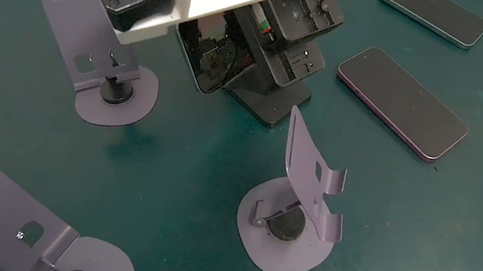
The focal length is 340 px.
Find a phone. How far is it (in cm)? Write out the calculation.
Pixel: (426, 125)
Opposite edges: (355, 55), (450, 148)
Size in pixels = √((450 - 355)² + (148 - 55)²) = 133 px
Physical size ≈ 14.7 cm
Distance from the camera = focal length × physical size / size in pixels = 340 × 14.7 / 133 = 37.6 cm
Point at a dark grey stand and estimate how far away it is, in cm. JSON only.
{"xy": [102, 66], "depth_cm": 31.3}
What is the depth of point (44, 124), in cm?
33.9
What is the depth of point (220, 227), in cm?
29.3
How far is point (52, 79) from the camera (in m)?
0.373
